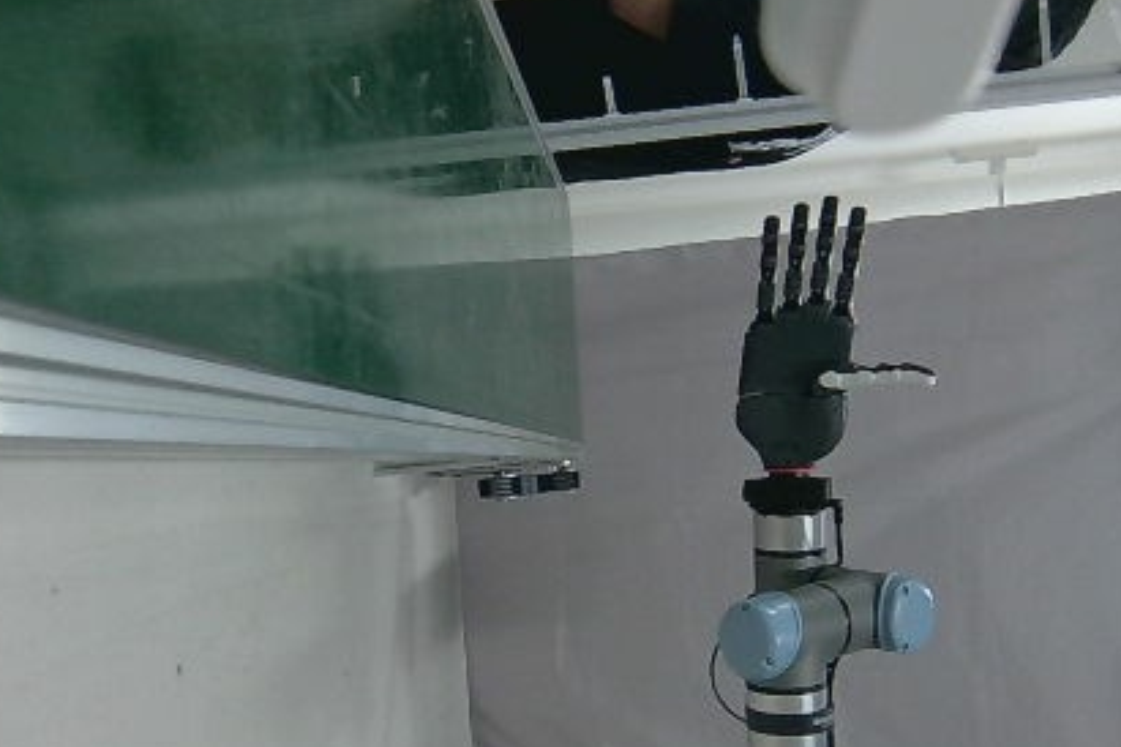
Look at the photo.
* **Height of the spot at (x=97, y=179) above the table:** 205 mm
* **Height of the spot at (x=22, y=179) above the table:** 205 mm
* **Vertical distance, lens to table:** 303 mm
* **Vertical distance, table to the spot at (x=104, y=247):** 204 mm
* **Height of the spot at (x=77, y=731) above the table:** 0 mm
